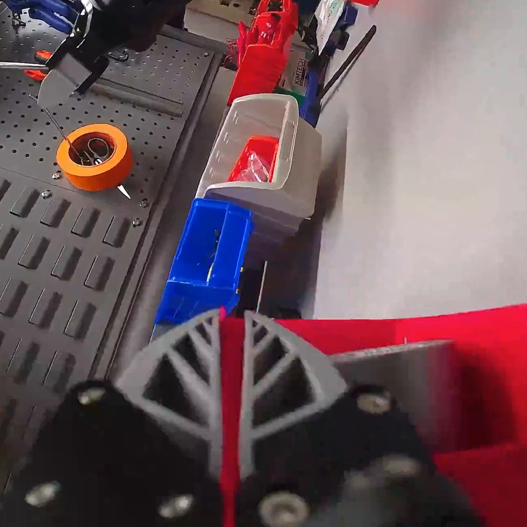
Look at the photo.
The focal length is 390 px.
Sweeping your eyes across from the right edge, would the tape roll be seen before or after the midpoint?
A: before B: after
B
If the tape roll were dragged vertically to the bottom of the photo, would the bottom-left quarter contain it?
A: yes B: no
A
